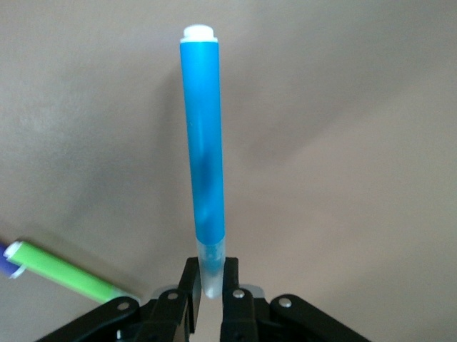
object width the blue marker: 1.5 cm.
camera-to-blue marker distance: 12.0 cm.
